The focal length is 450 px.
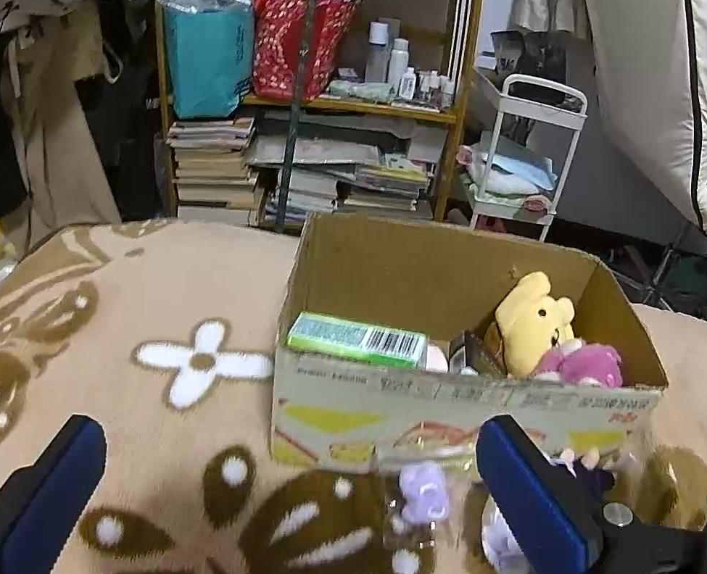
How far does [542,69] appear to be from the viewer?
0.749 m

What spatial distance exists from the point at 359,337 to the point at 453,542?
5.99 inches

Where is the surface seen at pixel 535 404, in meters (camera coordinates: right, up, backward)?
(0.101, -0.063, -0.225)

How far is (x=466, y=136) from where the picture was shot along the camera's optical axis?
3.488 ft

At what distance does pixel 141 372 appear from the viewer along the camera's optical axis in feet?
1.037

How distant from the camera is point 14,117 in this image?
0.709 m

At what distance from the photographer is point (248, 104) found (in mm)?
961

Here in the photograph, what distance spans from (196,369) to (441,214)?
2.919 ft

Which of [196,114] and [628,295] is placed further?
[628,295]

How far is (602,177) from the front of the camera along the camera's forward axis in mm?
1300

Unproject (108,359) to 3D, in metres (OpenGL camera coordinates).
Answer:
(-0.197, -0.059, -0.321)

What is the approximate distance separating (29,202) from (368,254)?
937mm

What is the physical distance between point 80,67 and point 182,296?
76.6 centimetres

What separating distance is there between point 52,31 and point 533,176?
110.2 centimetres

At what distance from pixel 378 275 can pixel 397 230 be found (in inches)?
1.64

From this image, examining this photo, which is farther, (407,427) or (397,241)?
(397,241)

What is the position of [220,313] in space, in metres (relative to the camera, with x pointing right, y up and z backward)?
(-0.118, -0.024, -0.386)

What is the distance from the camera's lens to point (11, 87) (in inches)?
26.03

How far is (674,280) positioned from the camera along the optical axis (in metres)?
1.096

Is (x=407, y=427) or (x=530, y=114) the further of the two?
(x=530, y=114)

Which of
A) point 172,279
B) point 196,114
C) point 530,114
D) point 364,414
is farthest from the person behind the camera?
point 196,114

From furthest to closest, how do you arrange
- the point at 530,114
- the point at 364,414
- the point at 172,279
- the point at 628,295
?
the point at 628,295, the point at 530,114, the point at 172,279, the point at 364,414

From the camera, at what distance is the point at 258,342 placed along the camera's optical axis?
1.194 ft
